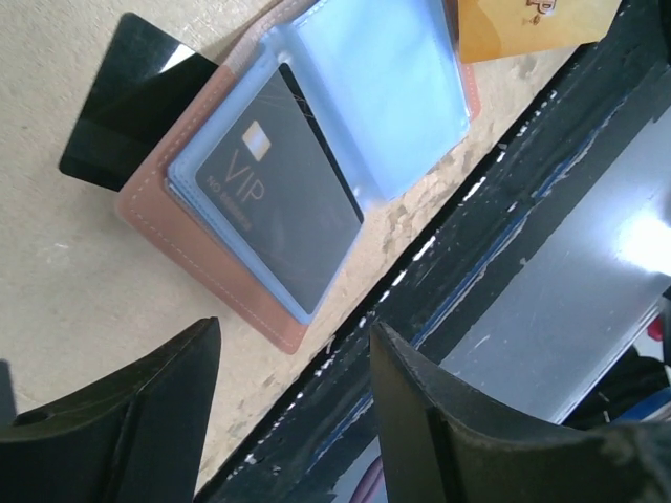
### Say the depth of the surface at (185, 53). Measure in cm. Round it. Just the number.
14

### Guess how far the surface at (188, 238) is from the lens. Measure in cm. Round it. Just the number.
14

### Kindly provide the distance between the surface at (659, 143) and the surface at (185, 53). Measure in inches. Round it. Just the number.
15

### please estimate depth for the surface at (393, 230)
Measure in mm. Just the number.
249

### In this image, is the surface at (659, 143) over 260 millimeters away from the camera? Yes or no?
Yes

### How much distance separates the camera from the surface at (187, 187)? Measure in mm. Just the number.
129

